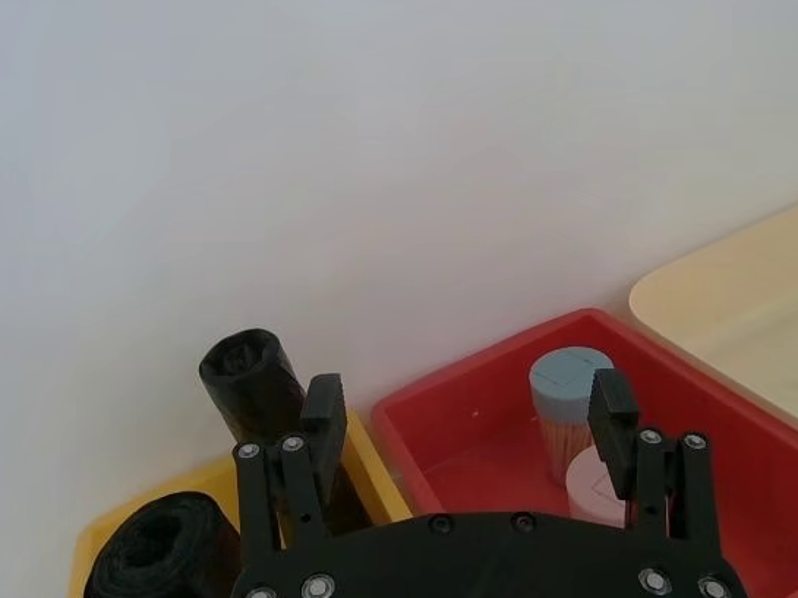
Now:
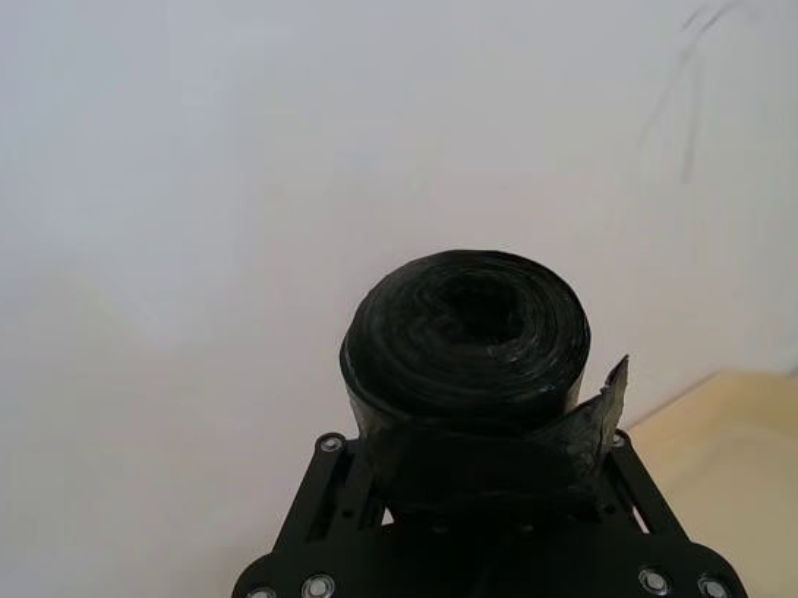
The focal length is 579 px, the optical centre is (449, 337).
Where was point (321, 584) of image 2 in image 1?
on the gripper
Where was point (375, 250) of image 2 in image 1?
out of view
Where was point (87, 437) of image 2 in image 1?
[95, 136]
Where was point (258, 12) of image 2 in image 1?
out of view
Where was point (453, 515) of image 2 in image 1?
moved
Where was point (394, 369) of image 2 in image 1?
moved
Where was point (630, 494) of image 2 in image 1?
on the gripper
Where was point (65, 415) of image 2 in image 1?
[66, 107]
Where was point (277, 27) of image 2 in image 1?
out of view
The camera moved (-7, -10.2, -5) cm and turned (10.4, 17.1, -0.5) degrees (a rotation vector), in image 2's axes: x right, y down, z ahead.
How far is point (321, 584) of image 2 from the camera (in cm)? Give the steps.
Same point in image 1: it moves with the camera, so can't triangulate
Estimated depth: about 10.9 cm
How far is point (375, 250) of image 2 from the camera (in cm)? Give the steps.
Same point in image 1: out of view, so can't triangulate
Estimated depth: about 35.2 cm
